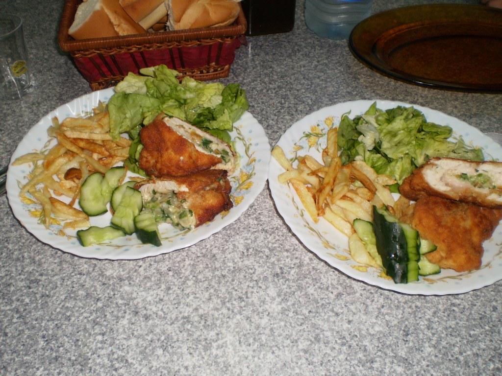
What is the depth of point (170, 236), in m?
0.501
